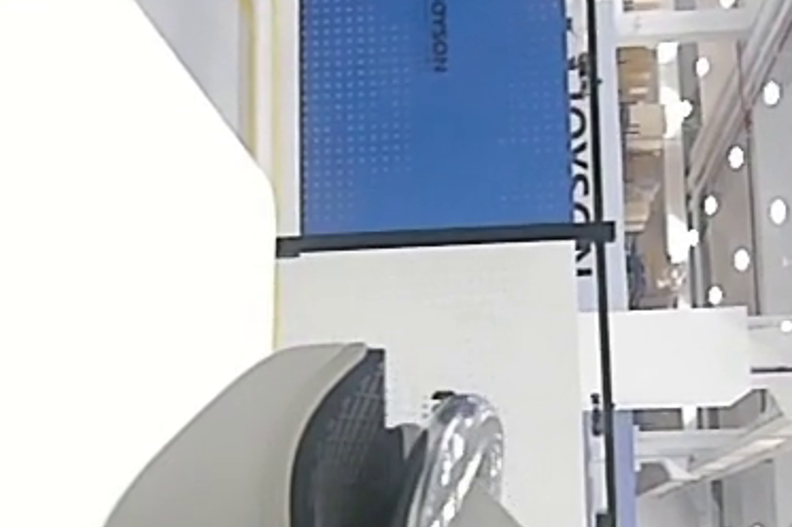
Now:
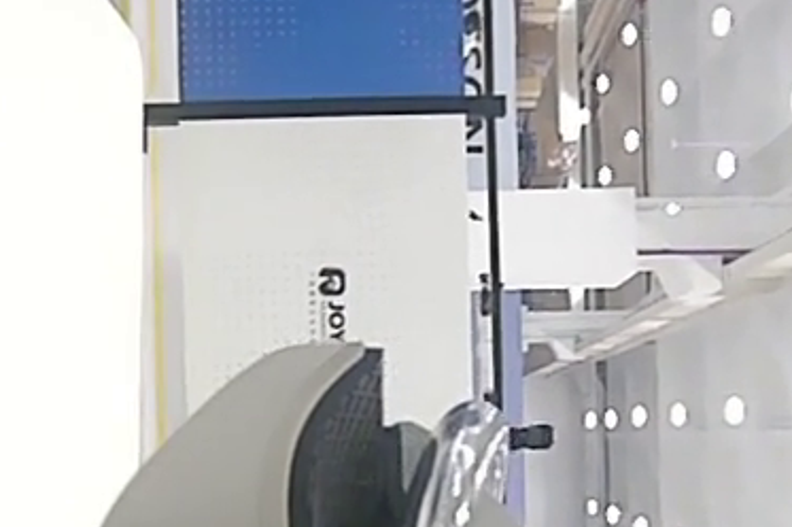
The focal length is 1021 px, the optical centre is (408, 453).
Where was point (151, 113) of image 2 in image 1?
[280, 247]
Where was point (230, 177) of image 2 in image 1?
[349, 304]
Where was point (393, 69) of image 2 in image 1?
[504, 198]
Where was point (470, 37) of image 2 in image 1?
[578, 165]
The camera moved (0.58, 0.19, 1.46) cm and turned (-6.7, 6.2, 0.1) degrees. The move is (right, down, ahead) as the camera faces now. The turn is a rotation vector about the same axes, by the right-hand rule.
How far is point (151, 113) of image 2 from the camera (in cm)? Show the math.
Same point in image 1: (280, 247)
Lens distortion: small
Corrected for the turn = (280, 247) rotated by (6.7, -6.2, -0.1) degrees = (159, 114)
Shift in x = 159 − 151 = 8 px, too small to triangulate
Depth by eye ≈ 325.3 cm
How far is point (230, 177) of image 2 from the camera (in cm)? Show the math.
Same point in image 1: (349, 304)
Lens distortion: small
Corrected for the turn = (349, 304) rotated by (6.7, -6.2, -0.1) degrees = (234, 177)
Shift in x = 234 − 230 = 4 px, too small to triangulate
Depth by eye ≈ 326.6 cm
